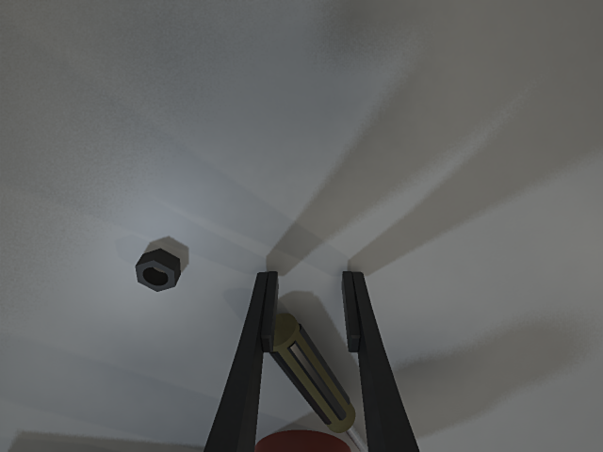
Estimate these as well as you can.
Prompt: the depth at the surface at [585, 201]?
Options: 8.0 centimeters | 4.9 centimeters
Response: 8.0 centimeters

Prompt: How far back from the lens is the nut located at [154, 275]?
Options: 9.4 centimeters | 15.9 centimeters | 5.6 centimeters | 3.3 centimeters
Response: 9.4 centimeters

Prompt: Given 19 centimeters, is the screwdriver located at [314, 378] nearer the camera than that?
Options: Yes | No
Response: Yes

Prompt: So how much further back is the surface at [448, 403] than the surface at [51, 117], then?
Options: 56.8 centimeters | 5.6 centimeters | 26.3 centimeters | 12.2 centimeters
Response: 5.6 centimeters

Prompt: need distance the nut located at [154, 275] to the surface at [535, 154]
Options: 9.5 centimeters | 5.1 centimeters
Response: 9.5 centimeters

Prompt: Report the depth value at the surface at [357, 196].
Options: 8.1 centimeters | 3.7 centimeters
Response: 8.1 centimeters

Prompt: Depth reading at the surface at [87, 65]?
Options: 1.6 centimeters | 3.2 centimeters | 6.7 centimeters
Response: 6.7 centimeters

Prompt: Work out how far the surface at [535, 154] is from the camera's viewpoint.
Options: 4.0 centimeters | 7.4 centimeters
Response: 7.4 centimeters

